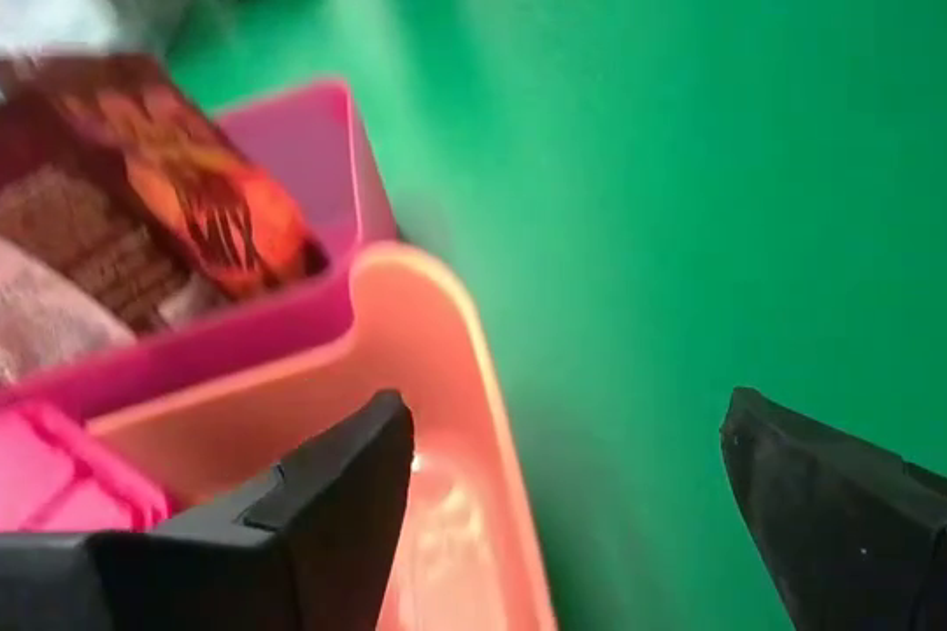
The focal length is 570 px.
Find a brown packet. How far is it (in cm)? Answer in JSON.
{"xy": [230, 216], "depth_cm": 19.1}
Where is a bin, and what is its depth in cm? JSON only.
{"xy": [467, 584], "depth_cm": 16.3}
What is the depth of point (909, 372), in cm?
17.9
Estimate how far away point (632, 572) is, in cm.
16.0
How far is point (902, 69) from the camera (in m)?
0.272
